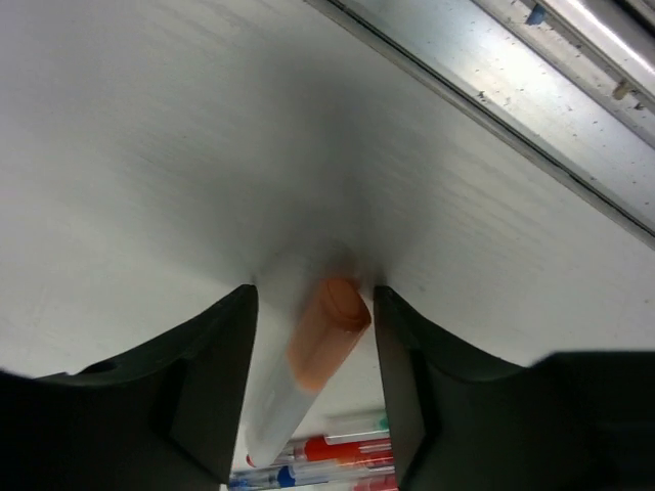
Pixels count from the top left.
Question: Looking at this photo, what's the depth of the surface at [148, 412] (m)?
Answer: 0.062

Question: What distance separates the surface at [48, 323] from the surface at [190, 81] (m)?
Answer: 0.136

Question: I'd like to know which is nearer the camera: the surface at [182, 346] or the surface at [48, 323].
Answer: surface at [182, 346]

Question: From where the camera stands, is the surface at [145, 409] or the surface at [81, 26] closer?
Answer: surface at [145, 409]

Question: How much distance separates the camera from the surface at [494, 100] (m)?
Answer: 0.110

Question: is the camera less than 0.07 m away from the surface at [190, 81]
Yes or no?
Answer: no

